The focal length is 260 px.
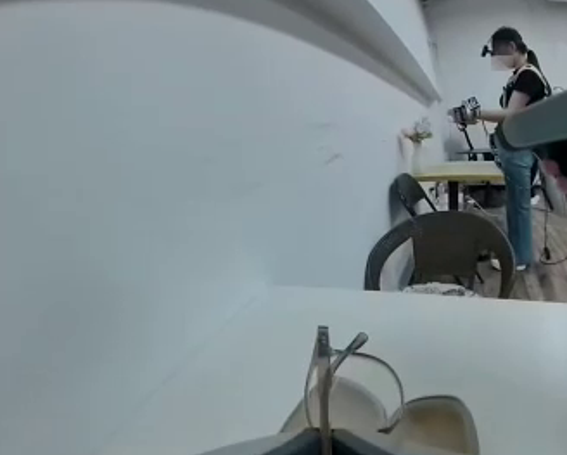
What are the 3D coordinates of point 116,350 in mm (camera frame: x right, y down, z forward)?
(-231, 150, 302)

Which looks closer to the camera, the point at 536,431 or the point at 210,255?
the point at 536,431

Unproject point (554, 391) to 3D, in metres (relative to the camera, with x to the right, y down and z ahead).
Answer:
(0.256, 0.138, 0.133)

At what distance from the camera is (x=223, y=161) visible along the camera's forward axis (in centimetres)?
49.7

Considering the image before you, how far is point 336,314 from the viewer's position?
0.380 metres

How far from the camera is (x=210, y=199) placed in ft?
1.526

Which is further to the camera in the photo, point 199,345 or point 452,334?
point 199,345

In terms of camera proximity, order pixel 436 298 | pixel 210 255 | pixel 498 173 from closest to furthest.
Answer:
pixel 436 298
pixel 210 255
pixel 498 173

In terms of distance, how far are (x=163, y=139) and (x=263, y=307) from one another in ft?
1.070

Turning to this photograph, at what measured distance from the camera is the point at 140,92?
1.237ft

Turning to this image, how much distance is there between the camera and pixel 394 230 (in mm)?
1061

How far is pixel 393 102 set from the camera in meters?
1.571

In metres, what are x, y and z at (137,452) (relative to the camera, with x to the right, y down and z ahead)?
(-0.198, 0.260, 0.230)

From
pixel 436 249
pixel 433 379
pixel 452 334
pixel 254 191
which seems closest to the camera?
pixel 433 379

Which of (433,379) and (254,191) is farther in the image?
(254,191)

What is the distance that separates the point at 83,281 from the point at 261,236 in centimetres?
33.9

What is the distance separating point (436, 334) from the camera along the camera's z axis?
269 mm

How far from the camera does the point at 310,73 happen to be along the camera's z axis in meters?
0.771

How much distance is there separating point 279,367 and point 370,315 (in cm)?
15.3

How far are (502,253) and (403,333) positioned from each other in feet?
2.376

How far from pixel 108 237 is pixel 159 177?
0.118m

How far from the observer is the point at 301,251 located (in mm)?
666

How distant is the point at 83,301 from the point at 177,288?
13.7 centimetres
